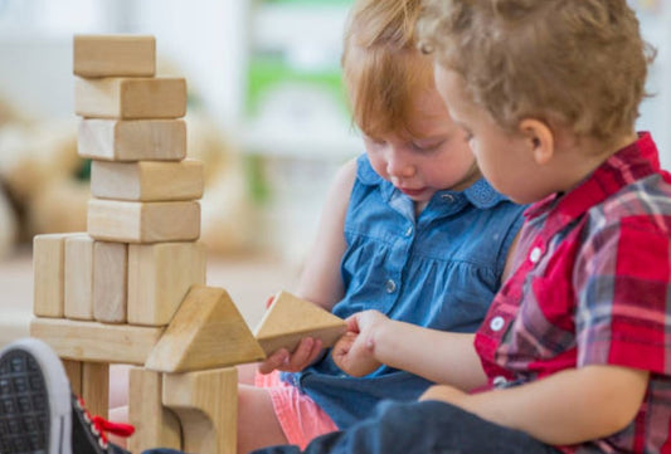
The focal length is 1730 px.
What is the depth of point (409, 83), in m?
1.634
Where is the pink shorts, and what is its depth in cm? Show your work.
Pixel: (295, 410)
Endpoints: (258, 372), (317, 435)
Size in pixels = √((317 - 258)² + (435 - 372)²) = 86 px
Physical size ≈ 8.8 cm
Distance = focal length × physical size / size in pixels = 1730 × 8.8 / 86 = 177.0 cm
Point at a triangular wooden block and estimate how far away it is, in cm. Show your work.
Pixel: (204, 335)
Endpoints: (150, 354), (244, 322)
Size in pixels = √((244 - 150)² + (354 - 322)²) = 99 px
Physical size ≈ 9.1 cm
Distance = focal length × physical size / size in pixels = 1730 × 9.1 / 99 = 159.0 cm
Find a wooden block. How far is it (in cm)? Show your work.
Pixel: (96, 340)
Endpoints: (30, 332), (152, 346)
Size in pixels = √((152 - 30)² + (346 - 332)²) = 123 px
Physical size ≈ 11.5 cm
Distance = focal length × physical size / size in pixels = 1730 × 11.5 / 123 = 161.7 cm
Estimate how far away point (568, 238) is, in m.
1.495
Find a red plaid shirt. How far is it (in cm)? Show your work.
Pixel: (593, 292)
Endpoints: (570, 450), (618, 151)
Size in pixels = √((618 - 570)² + (450 - 151)²) = 303 px
Physical size ≈ 25.8 cm
Distance = focal length × physical size / size in pixels = 1730 × 25.8 / 303 = 147.3 cm
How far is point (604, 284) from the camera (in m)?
1.435
